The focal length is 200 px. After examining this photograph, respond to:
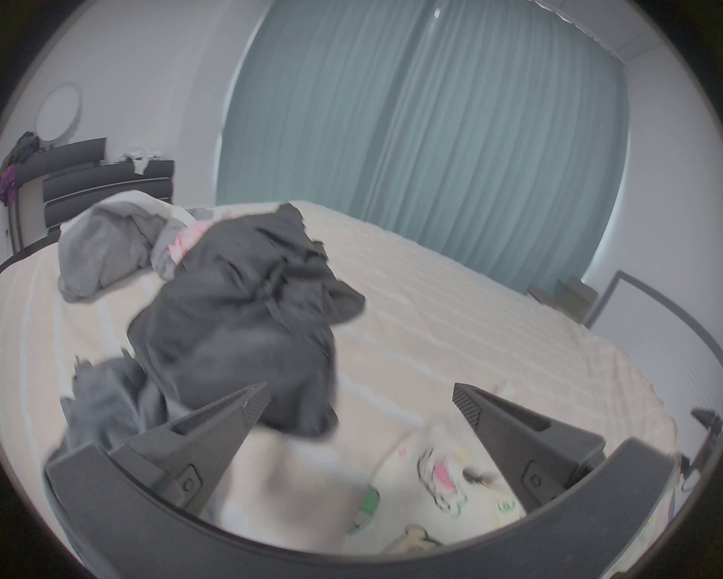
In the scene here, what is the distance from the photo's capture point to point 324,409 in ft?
0.419

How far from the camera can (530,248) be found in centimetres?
106.5

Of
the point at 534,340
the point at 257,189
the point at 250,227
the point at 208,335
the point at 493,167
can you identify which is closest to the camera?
the point at 208,335

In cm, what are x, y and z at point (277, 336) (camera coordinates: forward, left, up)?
(13.8, 6.3, -3.5)

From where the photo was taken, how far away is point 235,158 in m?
1.449

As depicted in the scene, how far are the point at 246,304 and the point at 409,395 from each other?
194 mm

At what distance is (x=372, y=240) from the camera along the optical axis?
0.749 meters

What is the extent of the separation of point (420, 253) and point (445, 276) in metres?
0.205

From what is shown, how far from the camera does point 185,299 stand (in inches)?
4.56

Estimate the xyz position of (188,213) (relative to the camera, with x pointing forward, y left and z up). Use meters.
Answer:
(0.258, 0.300, 0.132)

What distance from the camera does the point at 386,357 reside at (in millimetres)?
244

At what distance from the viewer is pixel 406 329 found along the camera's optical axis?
1.020ft

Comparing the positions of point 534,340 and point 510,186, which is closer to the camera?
point 534,340

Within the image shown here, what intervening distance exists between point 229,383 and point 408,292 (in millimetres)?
391

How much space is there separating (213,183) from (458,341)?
240.5 centimetres

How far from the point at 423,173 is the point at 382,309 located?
1159mm

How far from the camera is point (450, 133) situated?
3.127ft

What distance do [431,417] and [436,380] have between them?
59 millimetres

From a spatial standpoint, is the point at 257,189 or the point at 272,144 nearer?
the point at 272,144

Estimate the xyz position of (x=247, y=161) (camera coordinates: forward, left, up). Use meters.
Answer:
(1.451, 1.045, 1.183)

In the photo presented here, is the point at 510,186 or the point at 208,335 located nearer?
the point at 208,335

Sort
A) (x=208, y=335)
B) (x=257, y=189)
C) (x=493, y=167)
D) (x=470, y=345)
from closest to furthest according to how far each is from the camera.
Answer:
(x=208, y=335) < (x=470, y=345) < (x=493, y=167) < (x=257, y=189)

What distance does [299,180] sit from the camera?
1.413 metres
